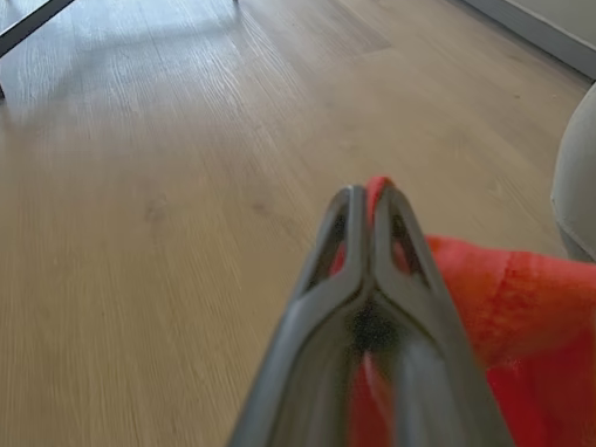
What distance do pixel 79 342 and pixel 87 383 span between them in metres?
0.07

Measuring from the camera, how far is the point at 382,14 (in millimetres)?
1549

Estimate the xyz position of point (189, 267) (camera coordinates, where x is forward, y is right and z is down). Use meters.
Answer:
(0.915, -0.159, 0.062)

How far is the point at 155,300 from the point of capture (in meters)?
0.87

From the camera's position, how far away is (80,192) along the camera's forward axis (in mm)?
1069

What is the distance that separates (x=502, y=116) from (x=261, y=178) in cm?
50.7

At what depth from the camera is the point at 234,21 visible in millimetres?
1567

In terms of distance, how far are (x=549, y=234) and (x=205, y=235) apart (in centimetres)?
54.4

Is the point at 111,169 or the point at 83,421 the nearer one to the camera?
the point at 83,421

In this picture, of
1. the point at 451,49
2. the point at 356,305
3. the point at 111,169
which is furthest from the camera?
the point at 451,49

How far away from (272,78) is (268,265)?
1.884ft

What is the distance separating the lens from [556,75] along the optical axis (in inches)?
48.69

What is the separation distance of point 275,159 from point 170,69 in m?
0.46

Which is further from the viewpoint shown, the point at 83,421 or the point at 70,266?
the point at 70,266

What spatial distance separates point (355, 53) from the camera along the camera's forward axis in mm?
1382

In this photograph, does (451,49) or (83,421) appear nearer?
(83,421)

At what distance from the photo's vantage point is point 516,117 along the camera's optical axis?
112.6cm

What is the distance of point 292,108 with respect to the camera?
4.003 feet

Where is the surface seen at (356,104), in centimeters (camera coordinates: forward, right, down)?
(120.7, 12.1, -25.2)

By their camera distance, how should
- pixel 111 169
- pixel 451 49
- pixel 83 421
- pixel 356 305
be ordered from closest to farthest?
pixel 356 305 < pixel 83 421 < pixel 111 169 < pixel 451 49

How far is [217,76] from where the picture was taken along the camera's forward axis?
133.7 cm

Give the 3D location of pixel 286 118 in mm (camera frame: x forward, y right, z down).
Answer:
(1186, -26, -215)

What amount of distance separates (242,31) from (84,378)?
1009 millimetres
